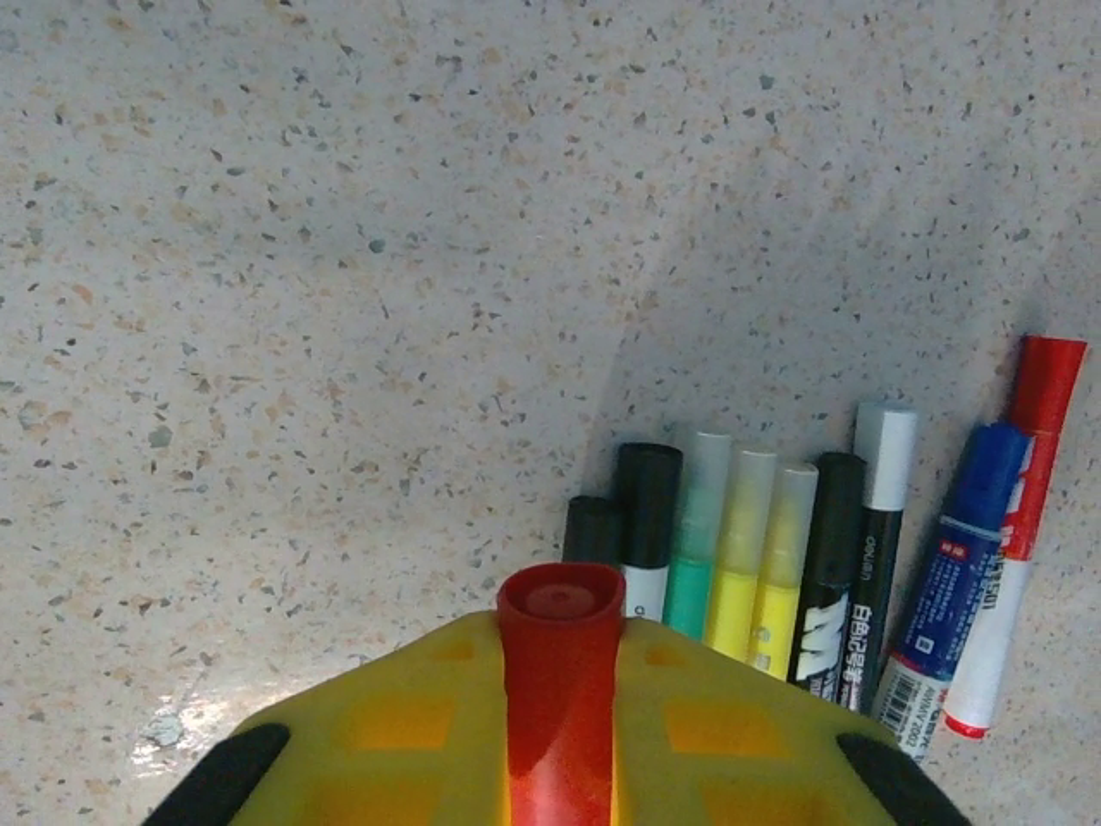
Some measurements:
The estimate for the length of the black cap located at (647, 468) is 0.03 meters.
Along the camera's viewing axis, the black cap located at (647, 468) is 0.17 meters out.
The red cap located at (1045, 377) has a depth from the camera of 0.22 meters.
The overall length of the red cap located at (1045, 377) works out to 0.03 meters.
